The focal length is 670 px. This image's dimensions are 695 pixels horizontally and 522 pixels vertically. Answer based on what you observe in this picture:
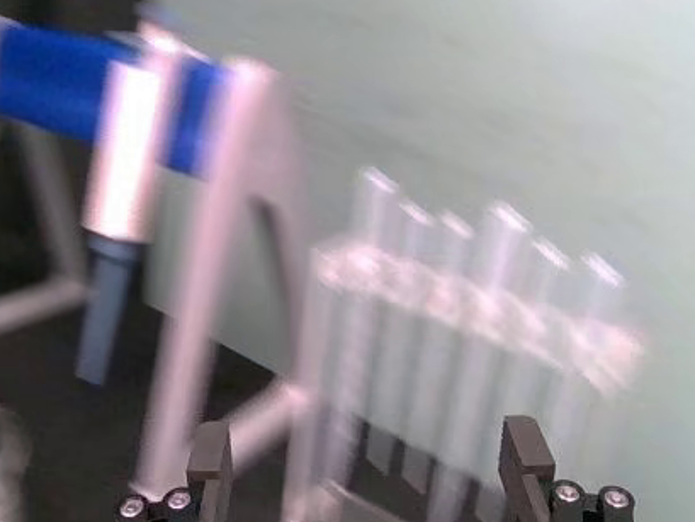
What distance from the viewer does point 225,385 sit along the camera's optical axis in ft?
1.890

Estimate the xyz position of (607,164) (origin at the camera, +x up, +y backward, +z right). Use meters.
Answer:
(0.099, -0.687, 0.264)

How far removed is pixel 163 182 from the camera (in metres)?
1.058

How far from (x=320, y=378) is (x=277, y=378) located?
0.683ft

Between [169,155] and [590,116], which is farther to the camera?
[590,116]

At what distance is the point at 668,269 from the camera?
0.678m

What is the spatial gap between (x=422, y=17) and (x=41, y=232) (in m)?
0.675

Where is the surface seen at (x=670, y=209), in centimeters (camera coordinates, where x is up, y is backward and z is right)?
(5.0, -66.0, 31.3)

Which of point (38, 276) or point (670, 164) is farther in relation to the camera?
point (38, 276)

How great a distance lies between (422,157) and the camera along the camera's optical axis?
805mm

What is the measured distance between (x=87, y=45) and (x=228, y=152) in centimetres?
15.7

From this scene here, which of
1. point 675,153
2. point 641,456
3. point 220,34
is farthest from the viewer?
point 220,34

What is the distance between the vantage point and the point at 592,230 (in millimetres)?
716

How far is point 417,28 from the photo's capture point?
76.0cm

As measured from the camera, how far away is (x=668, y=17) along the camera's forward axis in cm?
61.7

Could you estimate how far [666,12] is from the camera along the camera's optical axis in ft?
2.019

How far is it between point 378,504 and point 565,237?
15.71 inches

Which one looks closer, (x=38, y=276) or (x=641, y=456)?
(x=38, y=276)

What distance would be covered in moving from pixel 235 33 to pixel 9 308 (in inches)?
19.39

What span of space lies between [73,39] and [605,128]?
504mm

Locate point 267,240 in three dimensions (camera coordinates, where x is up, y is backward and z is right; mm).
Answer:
(14, -461, -55)

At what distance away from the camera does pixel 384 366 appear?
0.891 meters

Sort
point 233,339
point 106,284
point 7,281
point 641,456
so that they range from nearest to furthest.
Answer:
point 106,284 → point 7,281 → point 641,456 → point 233,339
